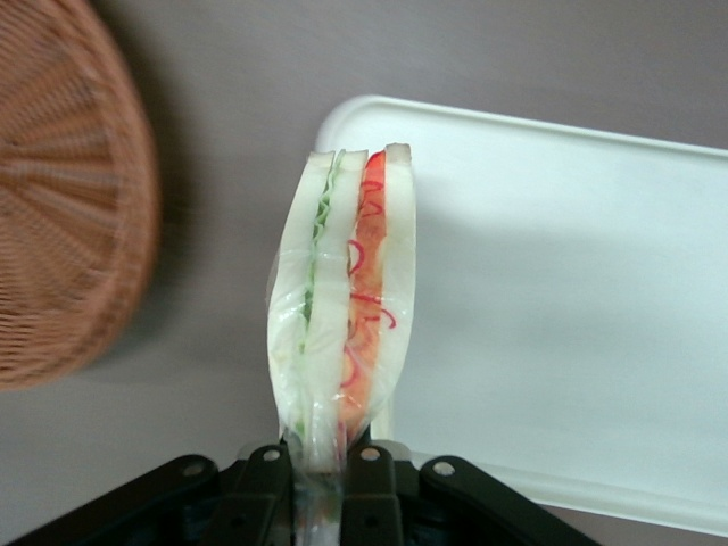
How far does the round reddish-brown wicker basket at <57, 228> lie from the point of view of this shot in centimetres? Roughly 29.5 centimetres.
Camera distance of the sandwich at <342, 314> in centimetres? It's about 14.3 centimetres away.
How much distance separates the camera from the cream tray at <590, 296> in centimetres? Approximately 28.9 centimetres.
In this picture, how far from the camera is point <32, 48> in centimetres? Approximately 25.9 centimetres.
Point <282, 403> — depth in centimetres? 13.9 centimetres from the camera.
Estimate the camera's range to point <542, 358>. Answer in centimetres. Close to 30.5 centimetres.
